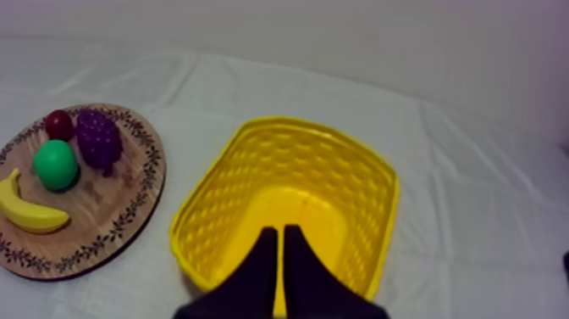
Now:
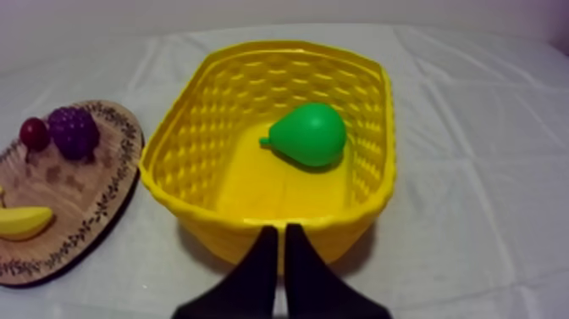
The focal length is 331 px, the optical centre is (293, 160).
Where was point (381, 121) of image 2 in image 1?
[382, 223]
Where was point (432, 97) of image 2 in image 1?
[434, 191]
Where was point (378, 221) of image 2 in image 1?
hidden
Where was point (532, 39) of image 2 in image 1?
[545, 140]
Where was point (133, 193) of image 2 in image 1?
[148, 221]
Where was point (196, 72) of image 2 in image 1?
[232, 140]
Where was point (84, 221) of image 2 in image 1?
[98, 235]
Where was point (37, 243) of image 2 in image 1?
[49, 241]
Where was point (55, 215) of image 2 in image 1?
[70, 219]
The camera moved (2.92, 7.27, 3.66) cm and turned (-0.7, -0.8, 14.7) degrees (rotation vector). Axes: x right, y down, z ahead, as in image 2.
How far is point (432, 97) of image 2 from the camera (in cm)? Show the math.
In image 1: (434, 191)
Lens distortion: too large to triangulate
Depth ~ 42.8 cm
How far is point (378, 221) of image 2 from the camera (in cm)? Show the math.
In image 1: hidden, so can't triangulate
Depth ~ 29.9 cm
